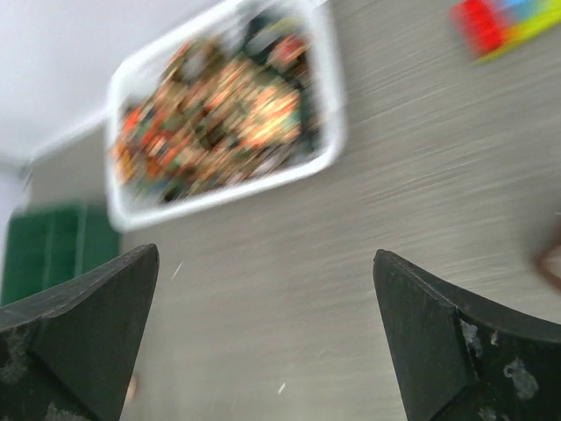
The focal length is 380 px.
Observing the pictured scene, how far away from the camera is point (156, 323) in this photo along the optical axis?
60.1cm

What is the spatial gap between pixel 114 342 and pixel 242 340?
17.27 inches

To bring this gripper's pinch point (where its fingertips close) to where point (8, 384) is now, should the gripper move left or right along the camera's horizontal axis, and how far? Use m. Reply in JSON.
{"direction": "left", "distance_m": 0.041}

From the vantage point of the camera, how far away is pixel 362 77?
504 millimetres

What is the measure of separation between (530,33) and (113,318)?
0.496 meters

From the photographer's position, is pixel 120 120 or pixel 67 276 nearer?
pixel 120 120

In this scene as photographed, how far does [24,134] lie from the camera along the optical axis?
0.753 m

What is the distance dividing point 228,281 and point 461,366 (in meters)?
0.488

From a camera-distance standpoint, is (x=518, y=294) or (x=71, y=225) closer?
(x=518, y=294)

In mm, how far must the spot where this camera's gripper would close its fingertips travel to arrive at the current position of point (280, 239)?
373

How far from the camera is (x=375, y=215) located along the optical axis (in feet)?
1.528

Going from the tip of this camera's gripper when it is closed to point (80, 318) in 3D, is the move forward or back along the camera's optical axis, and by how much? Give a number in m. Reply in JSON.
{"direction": "back", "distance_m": 0.060}

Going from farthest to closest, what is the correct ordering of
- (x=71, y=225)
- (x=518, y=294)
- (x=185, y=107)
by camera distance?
1. (x=71, y=225)
2. (x=185, y=107)
3. (x=518, y=294)

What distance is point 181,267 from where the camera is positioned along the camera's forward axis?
0.597 metres

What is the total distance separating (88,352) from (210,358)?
486 mm

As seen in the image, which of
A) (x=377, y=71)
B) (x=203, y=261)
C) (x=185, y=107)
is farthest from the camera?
(x=203, y=261)

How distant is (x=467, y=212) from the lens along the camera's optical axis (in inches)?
16.50

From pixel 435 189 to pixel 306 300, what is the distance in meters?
0.207

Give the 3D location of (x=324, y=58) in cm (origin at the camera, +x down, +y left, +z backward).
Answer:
(-19.3, -5.6, -48.2)

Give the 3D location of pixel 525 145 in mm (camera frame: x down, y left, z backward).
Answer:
(-69, -258, -404)

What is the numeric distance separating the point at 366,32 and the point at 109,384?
1.724 ft

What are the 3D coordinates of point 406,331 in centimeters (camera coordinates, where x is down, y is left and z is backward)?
(3.6, -3.8, -11.4)

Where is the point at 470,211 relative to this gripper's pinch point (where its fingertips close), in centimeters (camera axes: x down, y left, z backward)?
(-1.6, -21.4, -26.9)

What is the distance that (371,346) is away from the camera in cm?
44.3

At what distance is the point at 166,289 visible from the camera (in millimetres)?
602

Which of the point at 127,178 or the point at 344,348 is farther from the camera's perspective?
the point at 127,178

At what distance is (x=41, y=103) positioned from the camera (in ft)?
2.217
